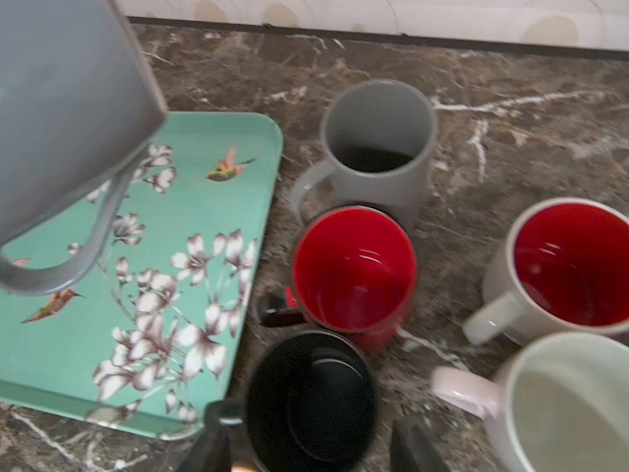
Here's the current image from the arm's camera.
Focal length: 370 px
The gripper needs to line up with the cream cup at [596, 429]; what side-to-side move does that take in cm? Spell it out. nineteen centimetres right
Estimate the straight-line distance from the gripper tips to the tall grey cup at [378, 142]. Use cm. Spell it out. twenty-five centimetres
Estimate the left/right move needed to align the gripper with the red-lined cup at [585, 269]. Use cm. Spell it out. twenty-one centimetres right
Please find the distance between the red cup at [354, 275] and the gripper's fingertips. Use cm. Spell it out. twenty-four centimetres
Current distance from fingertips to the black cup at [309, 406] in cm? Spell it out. twenty-two centimetres
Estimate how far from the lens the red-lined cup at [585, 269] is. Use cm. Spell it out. twenty-eight centimetres
